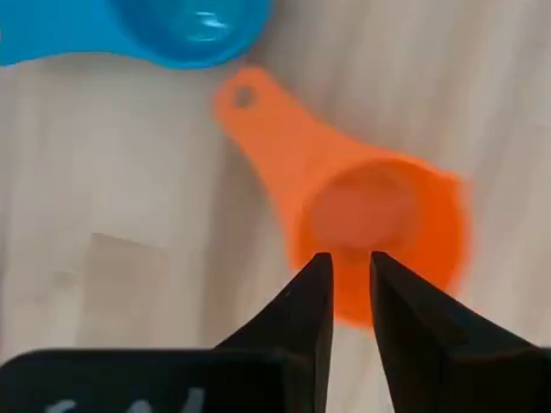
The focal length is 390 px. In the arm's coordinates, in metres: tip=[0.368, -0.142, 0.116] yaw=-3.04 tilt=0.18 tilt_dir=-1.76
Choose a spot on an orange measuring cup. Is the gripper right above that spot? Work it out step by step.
Orange measuring cup: at (364, 202)
Going straight down, the gripper lands at: (325, 194)
Gap right in the picture ≈ 0.023 m
Gap up in the picture ≈ -0.005 m
Picture right, in the arm's axes = (cos(yaw), sin(yaw)) = (cos(-3.04), sin(-3.04)) = (-0.995, -0.101)
Picture up, in the arm's axes = (-sin(yaw), cos(yaw)) = (0.101, -0.995)
Move = gap right × picture right + gap up × picture up = 0.023 × (-0.995, -0.101) + (-0.005) × (0.101, -0.995) = (-0.023, 0.003) m
Target = tip + move = (0.368, -0.142) + (-0.023, 0.003) = (0.345, -0.139) m
Length of the move = √((-0.023)² + 0.003²) = 0.023 m
Lined up (within 0.02 m)? 0.023 ≥ 0.02, so no
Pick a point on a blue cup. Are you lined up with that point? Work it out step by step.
Blue cup: at (184, 25)
Going straight down, the gripper lands at: (325, 194)
Gap right in the picture ≈ -0.067 m
Gap up in the picture ≈ 0.083 m
Picture right, in the arm's axes = (cos(yaw), sin(yaw)) = (cos(-3.04), sin(-3.04)) = (-0.995, -0.101)
Picture up, in the arm's axes = (-sin(yaw), cos(yaw)) = (0.101, -0.995)
Move = gap right × picture right + gap up × picture up = -0.067 × (-0.995, -0.101) + 0.083 × (0.101, -0.995) = (0.075, -0.076) m
Target = tip + move = (0.368, -0.142) + (0.075, -0.076) = (0.443, -0.218) m
Length of the move = √(0.075² + (-0.076)²) = 0.107 m
Lined up (within 0.02 m)? 0.107 ≥ 0.02, so no
